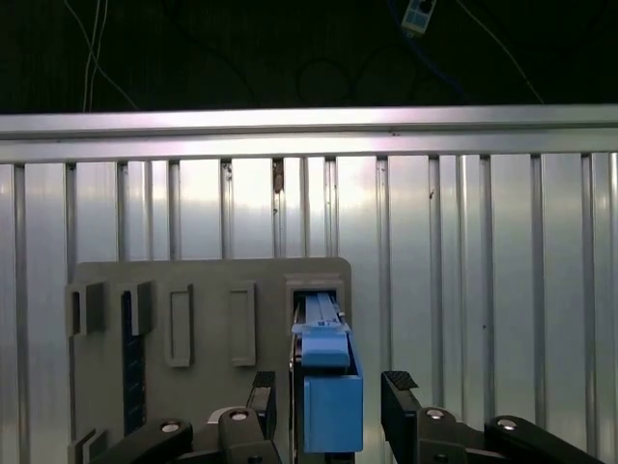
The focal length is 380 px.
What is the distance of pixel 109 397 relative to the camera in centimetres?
28.4

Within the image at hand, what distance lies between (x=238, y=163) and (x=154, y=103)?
99.8 centimetres

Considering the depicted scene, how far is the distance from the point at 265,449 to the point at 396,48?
122.7 cm

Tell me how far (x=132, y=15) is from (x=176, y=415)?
4.080ft

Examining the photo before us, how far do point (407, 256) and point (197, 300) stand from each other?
162 millimetres

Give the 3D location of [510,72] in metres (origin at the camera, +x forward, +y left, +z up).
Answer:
(1.127, -0.605, 0.488)

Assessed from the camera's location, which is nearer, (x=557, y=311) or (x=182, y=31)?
(x=557, y=311)

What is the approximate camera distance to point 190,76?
44.81 inches

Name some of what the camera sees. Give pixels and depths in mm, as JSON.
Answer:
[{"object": "plate", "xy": [208, 275], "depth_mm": 283}]

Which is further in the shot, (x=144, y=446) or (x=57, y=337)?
(x=57, y=337)

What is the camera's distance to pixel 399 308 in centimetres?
29.4

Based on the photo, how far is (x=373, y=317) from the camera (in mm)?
294

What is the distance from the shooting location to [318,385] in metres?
0.133

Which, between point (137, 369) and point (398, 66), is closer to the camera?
point (137, 369)

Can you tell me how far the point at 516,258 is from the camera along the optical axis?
29.6 cm

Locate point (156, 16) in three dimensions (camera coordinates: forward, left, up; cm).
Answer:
(113.8, 44.9, 65.8)

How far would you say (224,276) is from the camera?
0.283 m

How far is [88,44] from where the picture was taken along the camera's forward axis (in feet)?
3.747
